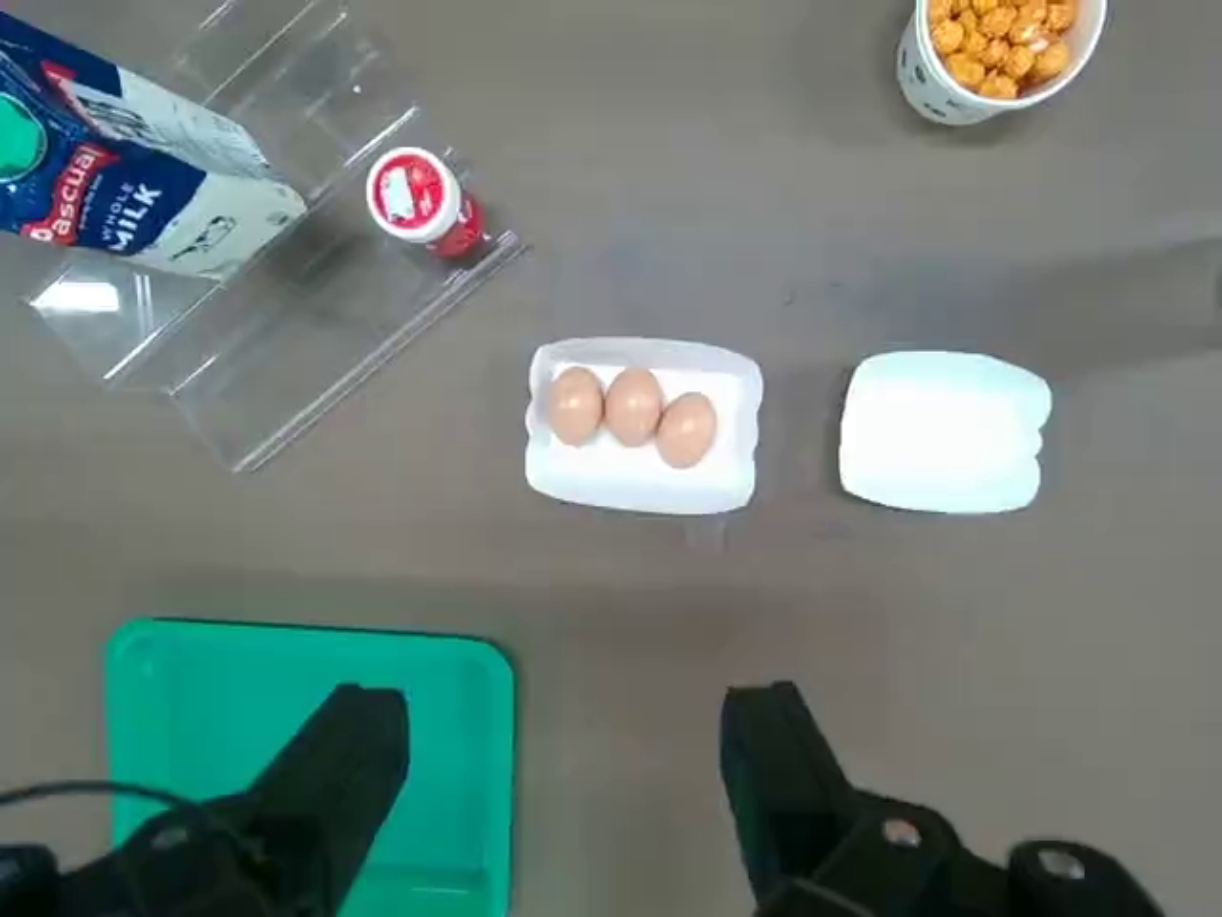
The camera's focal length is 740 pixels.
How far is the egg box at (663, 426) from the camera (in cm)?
55.9
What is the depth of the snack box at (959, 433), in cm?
54.0
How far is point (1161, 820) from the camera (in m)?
0.606
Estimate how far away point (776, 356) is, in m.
0.569
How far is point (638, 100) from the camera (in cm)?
54.7
